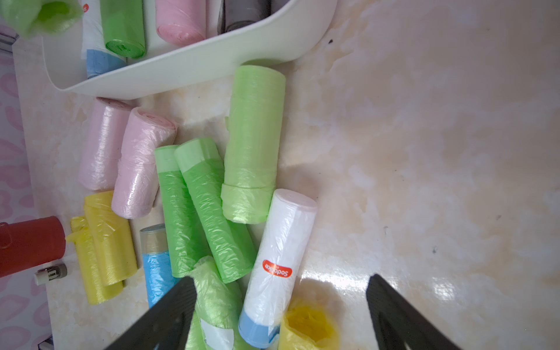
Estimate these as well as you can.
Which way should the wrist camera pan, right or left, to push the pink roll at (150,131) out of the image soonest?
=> right
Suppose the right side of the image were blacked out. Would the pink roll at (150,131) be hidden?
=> no
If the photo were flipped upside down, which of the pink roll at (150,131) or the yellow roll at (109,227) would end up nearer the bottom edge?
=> the pink roll
